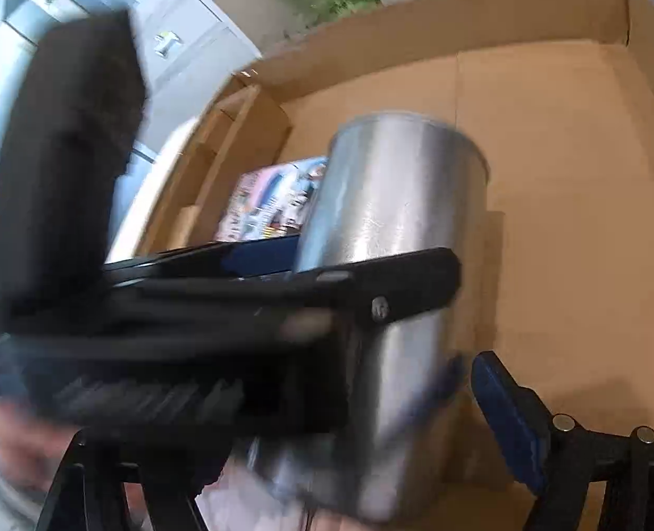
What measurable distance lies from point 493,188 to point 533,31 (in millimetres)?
167

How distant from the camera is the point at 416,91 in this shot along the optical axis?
0.907 ft

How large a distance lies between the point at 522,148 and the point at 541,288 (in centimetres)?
10.8

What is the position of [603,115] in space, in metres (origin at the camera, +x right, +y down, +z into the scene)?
(0.207, -0.118, 0.158)

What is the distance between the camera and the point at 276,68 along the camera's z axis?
337mm

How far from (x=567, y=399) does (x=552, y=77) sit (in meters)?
0.254

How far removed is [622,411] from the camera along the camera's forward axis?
10.5 cm

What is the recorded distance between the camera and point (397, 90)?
0.958 ft

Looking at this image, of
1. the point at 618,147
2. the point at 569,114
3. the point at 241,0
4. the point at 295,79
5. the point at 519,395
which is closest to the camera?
the point at 519,395

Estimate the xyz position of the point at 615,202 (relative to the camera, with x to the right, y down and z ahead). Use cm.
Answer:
(18.5, -4.2, 14.3)

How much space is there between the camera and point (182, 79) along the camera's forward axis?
2.540 feet

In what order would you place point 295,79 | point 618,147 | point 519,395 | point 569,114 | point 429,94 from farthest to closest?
point 295,79 → point 429,94 → point 569,114 → point 618,147 → point 519,395

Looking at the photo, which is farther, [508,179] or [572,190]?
[508,179]

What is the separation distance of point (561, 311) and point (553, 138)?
130mm

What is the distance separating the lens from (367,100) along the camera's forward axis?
0.314 metres

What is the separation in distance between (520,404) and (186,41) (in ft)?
3.097

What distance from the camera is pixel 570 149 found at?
17.1 centimetres

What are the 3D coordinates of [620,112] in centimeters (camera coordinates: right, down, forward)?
(22.1, -12.1, 14.8)

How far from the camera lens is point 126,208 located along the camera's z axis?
1315 mm

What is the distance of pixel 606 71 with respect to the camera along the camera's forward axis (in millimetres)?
157

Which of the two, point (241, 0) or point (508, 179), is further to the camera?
point (241, 0)

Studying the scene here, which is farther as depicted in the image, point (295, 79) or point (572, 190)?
point (295, 79)

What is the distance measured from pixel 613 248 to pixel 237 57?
2.763ft
